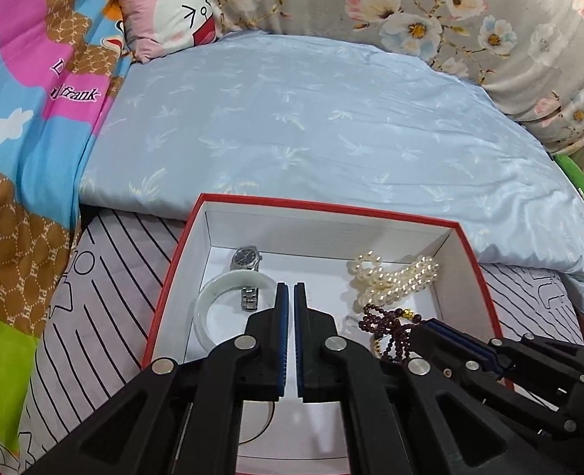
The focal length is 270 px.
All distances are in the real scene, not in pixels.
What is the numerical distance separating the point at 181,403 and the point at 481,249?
302mm

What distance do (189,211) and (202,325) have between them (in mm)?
101

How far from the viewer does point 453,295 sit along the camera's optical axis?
20.6 centimetres

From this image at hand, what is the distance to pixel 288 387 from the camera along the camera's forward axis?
0.560ft

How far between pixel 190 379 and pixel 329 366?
0.042m

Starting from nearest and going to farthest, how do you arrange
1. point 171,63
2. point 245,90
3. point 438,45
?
point 245,90
point 171,63
point 438,45

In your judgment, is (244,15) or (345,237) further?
(244,15)

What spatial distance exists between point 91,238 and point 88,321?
0.301 feet

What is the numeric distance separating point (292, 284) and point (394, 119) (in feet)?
1.133

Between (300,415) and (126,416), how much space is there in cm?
14.2

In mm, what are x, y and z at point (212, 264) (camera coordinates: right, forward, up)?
(-69, 227, -24)

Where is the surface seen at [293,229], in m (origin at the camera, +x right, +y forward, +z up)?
(0.001, 0.220, 0.007)

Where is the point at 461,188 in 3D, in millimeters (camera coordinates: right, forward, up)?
(225, 299, 62)

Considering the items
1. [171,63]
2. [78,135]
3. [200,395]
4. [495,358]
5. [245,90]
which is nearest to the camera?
[200,395]

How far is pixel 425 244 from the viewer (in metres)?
0.229

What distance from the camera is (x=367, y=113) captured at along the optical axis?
397mm

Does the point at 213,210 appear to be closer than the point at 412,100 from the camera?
Yes

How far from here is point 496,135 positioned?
521 mm

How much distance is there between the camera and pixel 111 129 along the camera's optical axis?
0.913 feet

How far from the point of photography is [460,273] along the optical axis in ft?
0.657

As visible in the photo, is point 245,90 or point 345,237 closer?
point 345,237

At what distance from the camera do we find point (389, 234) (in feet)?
0.729

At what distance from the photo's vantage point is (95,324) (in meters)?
0.169
